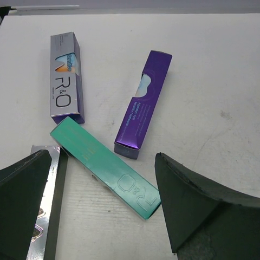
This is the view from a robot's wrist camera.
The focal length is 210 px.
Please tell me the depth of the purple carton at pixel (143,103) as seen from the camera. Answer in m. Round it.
0.33
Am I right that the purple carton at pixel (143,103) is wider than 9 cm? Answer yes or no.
No.
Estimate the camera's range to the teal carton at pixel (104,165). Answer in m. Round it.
0.30
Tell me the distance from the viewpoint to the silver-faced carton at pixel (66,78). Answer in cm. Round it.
37
